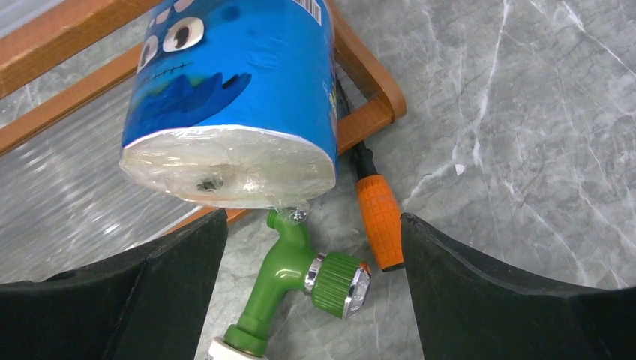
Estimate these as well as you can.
Give three numbers, x, y, z, in m: the position of the orange handle relative to the camera, with axes x right, y down, z forward. (0.036, 0.017, 0.217)
Output the position of the blue roll minus the position of the fingertips, along camera axes x right, y down, z forward, in m. (-0.032, -0.032, -0.018)
